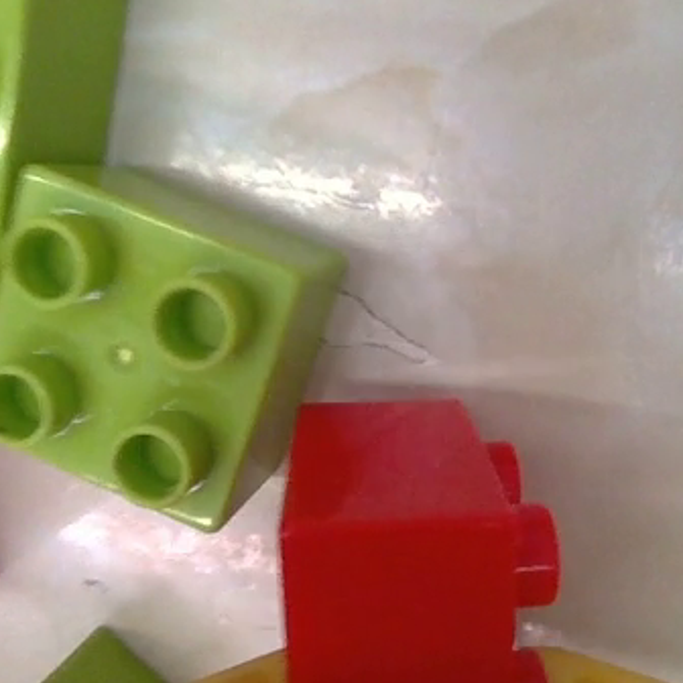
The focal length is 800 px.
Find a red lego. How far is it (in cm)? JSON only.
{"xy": [417, 551], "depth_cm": 6.7}
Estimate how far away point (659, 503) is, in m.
0.10
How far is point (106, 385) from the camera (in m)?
0.09
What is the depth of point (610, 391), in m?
0.10
